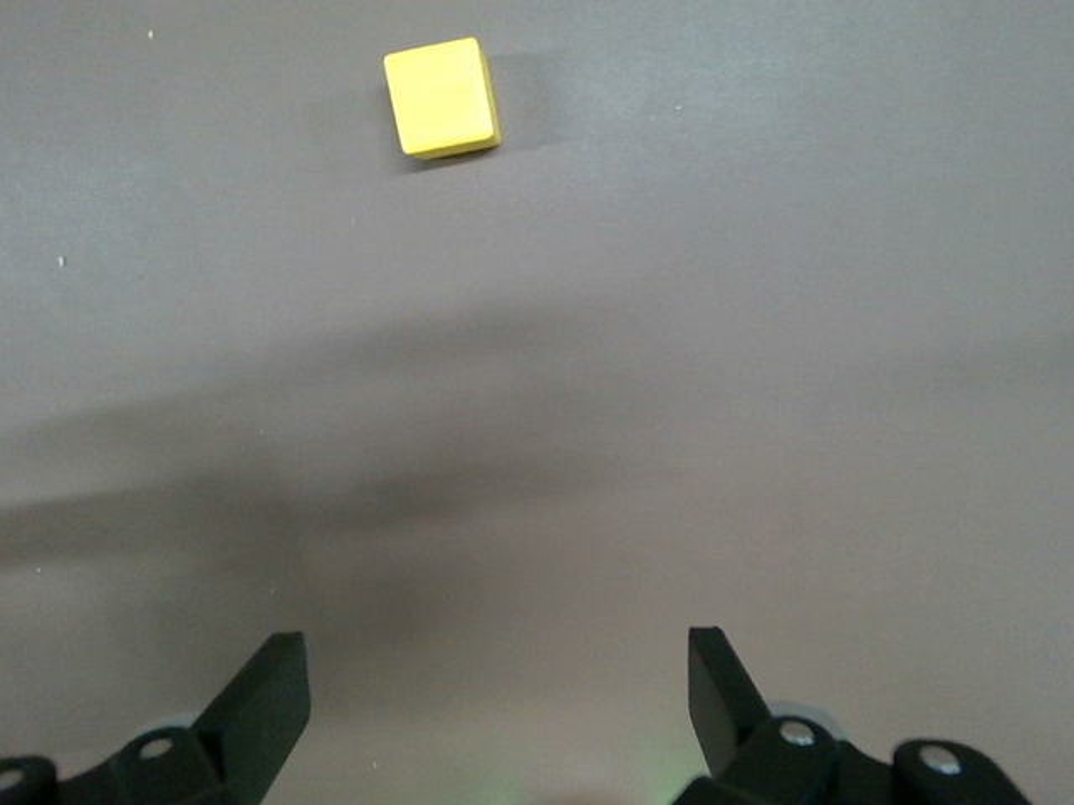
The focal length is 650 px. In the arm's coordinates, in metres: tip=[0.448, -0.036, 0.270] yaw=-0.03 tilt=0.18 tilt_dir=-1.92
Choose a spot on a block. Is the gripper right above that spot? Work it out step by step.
Block: pixel (442, 96)
Going straight down, the gripper lands at: (543, 377)
Error right in the picture ≈ -0.049 m
Error up in the picture ≈ 0.164 m
Picture right, in the arm's axes = (cos(yaw), sin(yaw)) = (cos(-0.03), sin(-0.03)) = (1.000, -0.030)
Picture up, in the arm's axes = (-sin(yaw), cos(yaw)) = (0.030, 1.000)
Move = error right · picture right + error up · picture up = -0.049 · (1.000, -0.030) + 0.164 · (0.030, 1.000) = (-0.044, 0.165) m
Goal = tip + move = (0.448, -0.036) + (-0.044, 0.165) = (0.404, 0.129) m
Distance to move = √((-0.044)² + 0.165²) = 0.171 m
Lined up (within 0.02 m)? 0.171 ≥ 0.02, so no
